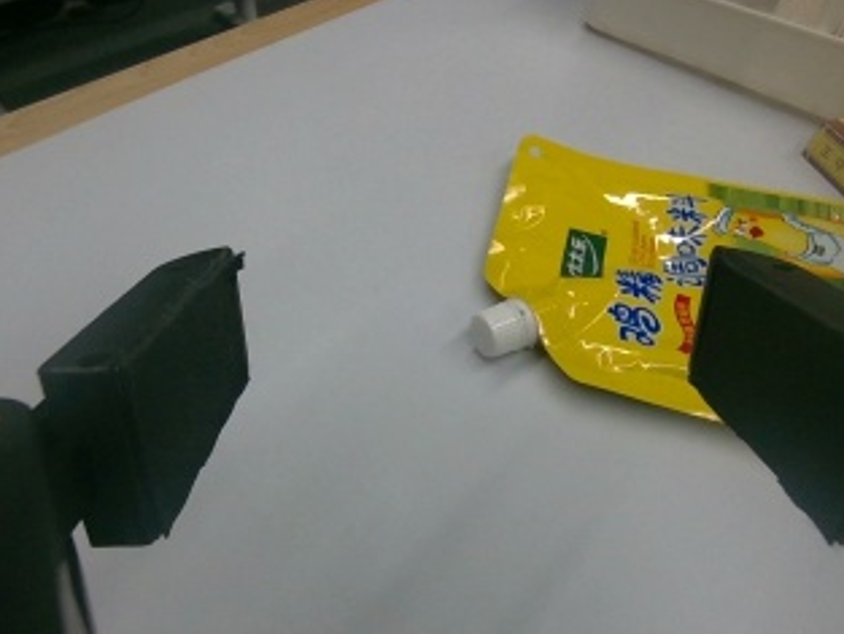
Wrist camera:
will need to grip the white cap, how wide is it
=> approximately 2.7 centimetres
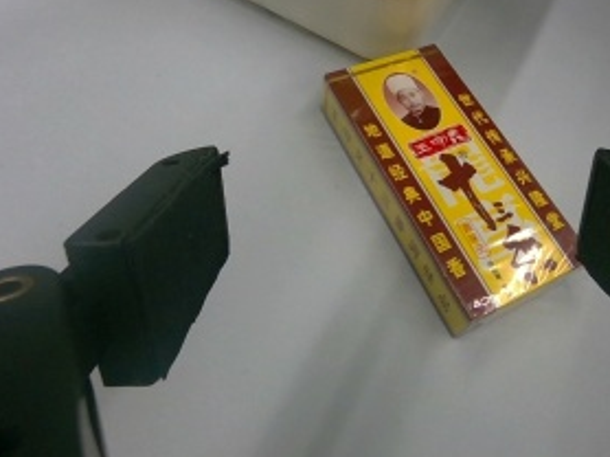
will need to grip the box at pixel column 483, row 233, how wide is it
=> approximately 6.1 centimetres
